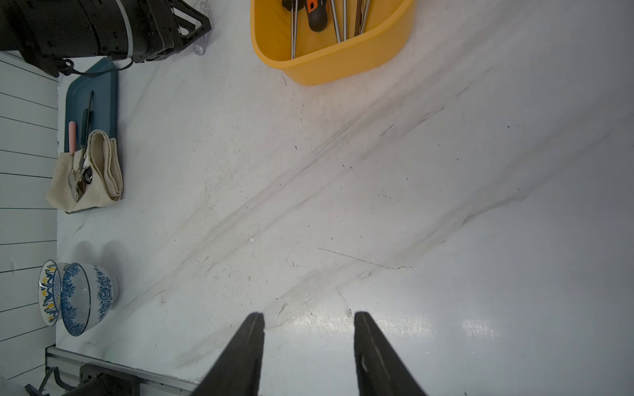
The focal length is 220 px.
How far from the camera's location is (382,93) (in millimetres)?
233

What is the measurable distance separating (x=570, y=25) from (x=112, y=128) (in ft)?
2.24

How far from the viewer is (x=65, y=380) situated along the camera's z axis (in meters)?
0.48

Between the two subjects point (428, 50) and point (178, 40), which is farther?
point (178, 40)

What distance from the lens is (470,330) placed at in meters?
0.19

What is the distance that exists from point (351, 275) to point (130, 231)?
43.7 cm

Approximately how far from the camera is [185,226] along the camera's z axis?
1.174ft

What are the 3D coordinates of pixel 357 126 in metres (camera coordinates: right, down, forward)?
(0.053, -0.074, 0.243)

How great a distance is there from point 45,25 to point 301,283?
363 mm

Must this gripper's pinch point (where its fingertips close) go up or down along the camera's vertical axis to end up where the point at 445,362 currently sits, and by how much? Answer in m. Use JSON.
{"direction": "down", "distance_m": 0.085}

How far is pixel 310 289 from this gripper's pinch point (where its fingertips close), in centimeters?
16.7

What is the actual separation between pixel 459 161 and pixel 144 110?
0.53 m

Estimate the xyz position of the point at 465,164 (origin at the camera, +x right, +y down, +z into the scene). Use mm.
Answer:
(140, -28, 198)

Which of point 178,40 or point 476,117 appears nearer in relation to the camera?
point 476,117

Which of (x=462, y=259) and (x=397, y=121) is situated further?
(x=397, y=121)

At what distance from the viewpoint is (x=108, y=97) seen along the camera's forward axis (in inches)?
19.55

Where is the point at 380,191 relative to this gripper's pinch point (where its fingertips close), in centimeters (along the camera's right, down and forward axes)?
(7.3, -5.7, 13.3)

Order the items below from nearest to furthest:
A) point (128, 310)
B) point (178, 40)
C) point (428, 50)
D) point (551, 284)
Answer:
point (551, 284) → point (428, 50) → point (178, 40) → point (128, 310)

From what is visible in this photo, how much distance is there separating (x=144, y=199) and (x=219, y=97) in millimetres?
235

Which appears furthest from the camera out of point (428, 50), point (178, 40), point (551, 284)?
point (178, 40)

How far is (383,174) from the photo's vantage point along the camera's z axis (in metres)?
0.23

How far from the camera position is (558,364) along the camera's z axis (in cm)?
16.5

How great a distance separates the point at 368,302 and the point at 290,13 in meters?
0.33

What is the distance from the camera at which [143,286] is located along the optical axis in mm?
398

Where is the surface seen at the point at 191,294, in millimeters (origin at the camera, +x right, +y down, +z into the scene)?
(-181, 139, 343)

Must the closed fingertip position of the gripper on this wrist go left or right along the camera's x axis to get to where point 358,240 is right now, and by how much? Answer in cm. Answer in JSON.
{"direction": "right", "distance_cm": 5.2}

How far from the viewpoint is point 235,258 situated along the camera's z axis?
308 mm
